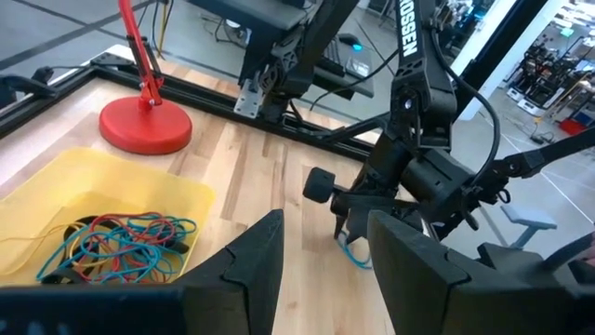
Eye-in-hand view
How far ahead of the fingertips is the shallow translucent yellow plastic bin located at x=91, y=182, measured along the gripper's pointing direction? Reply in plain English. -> The shallow translucent yellow plastic bin lies ahead of the gripper tips, along the gripper axis, by 11 inches.
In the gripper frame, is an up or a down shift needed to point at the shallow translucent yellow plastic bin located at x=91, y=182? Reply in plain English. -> In the gripper's own frame, pointing straight at the shallow translucent yellow plastic bin located at x=91, y=182 requires the gripper to move down.
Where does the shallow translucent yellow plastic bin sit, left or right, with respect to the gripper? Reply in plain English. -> The shallow translucent yellow plastic bin lies to the gripper's left.
